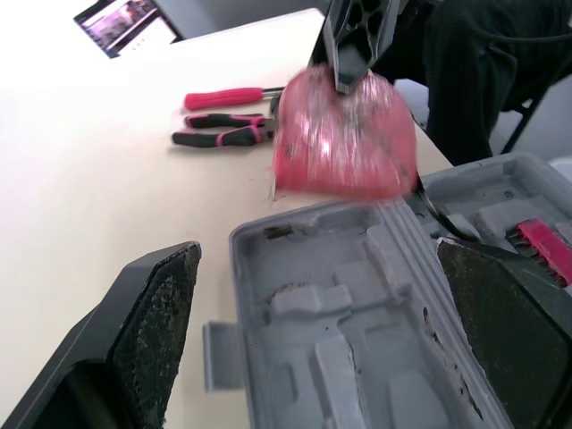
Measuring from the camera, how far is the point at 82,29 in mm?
706

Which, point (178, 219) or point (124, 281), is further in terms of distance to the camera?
point (178, 219)

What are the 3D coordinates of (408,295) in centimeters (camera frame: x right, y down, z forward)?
(7.0, 4.7, 20.8)

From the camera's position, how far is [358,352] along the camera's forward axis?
0.644 ft

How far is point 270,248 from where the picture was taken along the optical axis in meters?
0.253

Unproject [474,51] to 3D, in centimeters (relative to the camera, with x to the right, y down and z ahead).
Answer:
(33.9, -30.3, 64.4)

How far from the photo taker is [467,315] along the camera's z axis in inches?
3.54

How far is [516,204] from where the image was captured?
23.9 cm

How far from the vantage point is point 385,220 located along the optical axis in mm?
240

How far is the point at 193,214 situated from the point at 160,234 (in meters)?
0.032

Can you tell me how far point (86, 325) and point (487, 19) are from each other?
77.9 cm

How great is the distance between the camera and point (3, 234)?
323 mm

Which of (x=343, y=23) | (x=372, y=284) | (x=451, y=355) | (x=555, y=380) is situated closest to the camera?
(x=555, y=380)

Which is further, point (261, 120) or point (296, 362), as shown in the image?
point (261, 120)

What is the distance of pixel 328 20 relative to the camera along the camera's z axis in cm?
13.2

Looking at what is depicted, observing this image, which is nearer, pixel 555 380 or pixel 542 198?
pixel 555 380

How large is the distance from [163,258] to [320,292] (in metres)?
0.152

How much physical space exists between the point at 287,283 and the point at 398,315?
0.071m

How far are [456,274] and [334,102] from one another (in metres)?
0.078

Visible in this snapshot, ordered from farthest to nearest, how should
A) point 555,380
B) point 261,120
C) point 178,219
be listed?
point 261,120
point 178,219
point 555,380

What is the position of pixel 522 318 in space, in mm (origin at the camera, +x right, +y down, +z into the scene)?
(45, 20, 68)

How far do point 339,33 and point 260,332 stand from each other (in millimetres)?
161

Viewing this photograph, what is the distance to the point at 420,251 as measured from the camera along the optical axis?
0.217m
